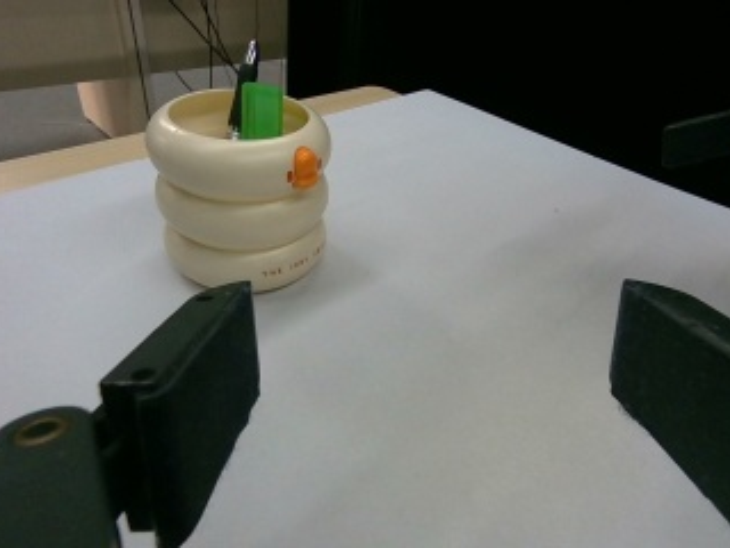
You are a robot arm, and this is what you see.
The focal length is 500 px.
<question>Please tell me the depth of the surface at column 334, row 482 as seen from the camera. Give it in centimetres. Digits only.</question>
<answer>21.9</answer>
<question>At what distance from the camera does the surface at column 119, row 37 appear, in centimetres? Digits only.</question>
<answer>152.4</answer>
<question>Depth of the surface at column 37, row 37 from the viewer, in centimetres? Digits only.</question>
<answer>140.5</answer>
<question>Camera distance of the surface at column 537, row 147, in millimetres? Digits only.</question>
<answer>554</answer>
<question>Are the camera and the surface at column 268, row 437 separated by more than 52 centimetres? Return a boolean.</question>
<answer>false</answer>
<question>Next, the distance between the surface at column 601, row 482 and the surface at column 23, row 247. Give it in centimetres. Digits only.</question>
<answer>36.7</answer>
